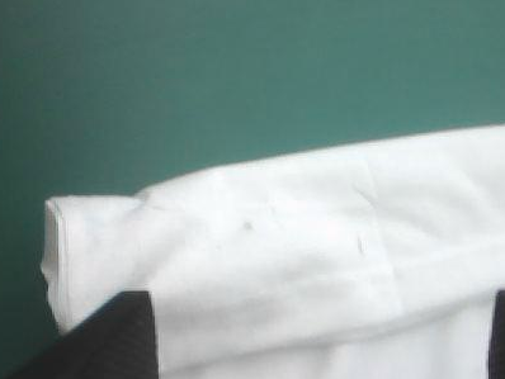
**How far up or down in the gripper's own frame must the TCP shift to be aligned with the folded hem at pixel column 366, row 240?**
down 2.0 inches

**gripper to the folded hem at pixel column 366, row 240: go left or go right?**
right

